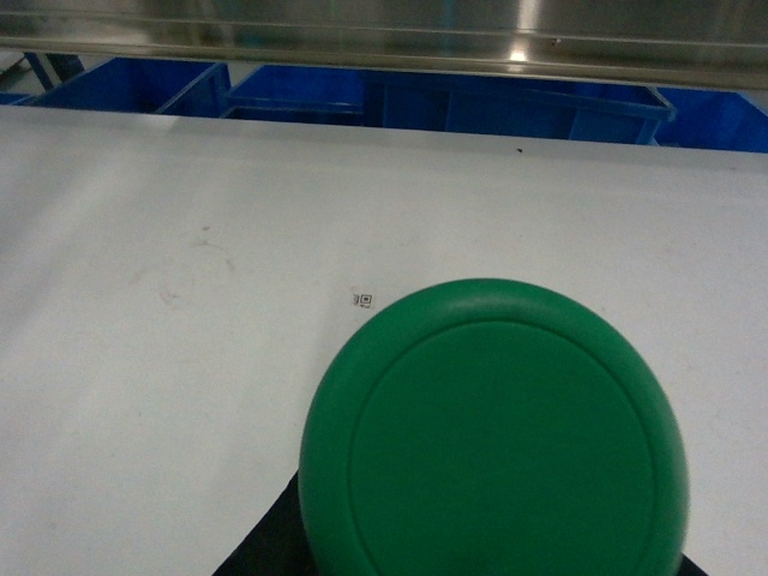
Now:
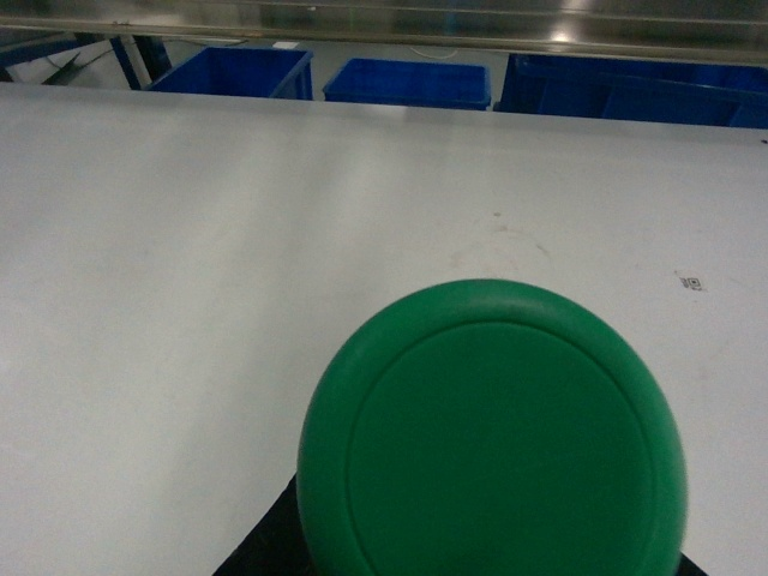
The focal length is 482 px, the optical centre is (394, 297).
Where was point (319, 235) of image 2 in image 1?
[15, 251]
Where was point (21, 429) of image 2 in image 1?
out of view
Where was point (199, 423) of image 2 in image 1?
out of view
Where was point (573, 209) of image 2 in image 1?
[285, 222]
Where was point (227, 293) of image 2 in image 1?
out of view
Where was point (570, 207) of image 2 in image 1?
[284, 220]
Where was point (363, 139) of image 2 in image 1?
[117, 151]
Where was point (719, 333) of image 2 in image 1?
hidden
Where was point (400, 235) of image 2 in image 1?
[95, 250]
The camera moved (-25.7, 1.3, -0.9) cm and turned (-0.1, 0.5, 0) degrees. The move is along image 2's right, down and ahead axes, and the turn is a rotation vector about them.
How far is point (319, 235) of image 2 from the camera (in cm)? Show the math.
Match in image 1: (15, 251)
Lens distortion: small
With the camera's turn undone = (15, 251) rotated by (0.1, -0.5, 0) degrees = (8, 250)
Disparity in x = 8 - 319 = -311 px
Pixels from centre = 8 - 394 = -386 px
Depth = (focal length * move right - pixels from centre * move ahead) / disparity = (482 * (-25.7) - (-386) * (-0.9)) / (-311) = (-12387.4 - 347.4) / (-311) = -12734.8 / (-311) = 40.9 cm
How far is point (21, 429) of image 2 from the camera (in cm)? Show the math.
Match in image 1: out of view, so can't triangulate
Depth: about 29.1 cm
